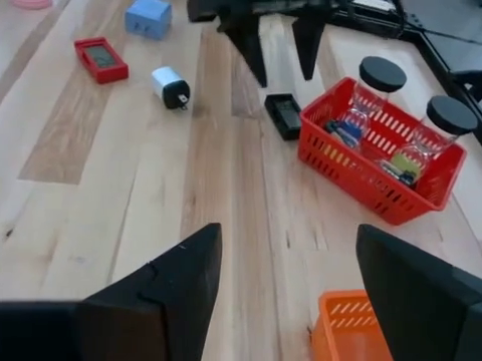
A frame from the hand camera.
need to line up on the small blue block located at (142, 21), how much each way
[a] left by 16.2 cm, down by 10.2 cm
[b] right by 16.2 cm, down by 10.2 cm
[c] right by 16.2 cm, up by 10.2 cm
[d] left by 16.2 cm, up by 10.2 cm
d

I want to know how far the small blue block located at (142, 21) is from the camera.
[a] 41.4 cm
[b] 20.3 cm
a

